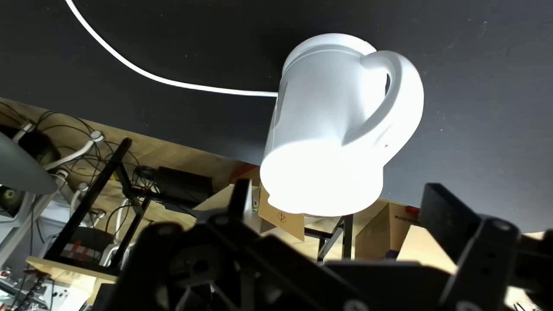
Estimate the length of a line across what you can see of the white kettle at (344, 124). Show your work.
Physical size ≈ 21.1 cm
Edges: (324, 215), (363, 41)
Size in pixels = √((363 - 324)² + (215 - 41)²) = 178 px
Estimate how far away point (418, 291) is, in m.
0.086
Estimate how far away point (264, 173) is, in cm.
32.4
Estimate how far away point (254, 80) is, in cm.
46.0
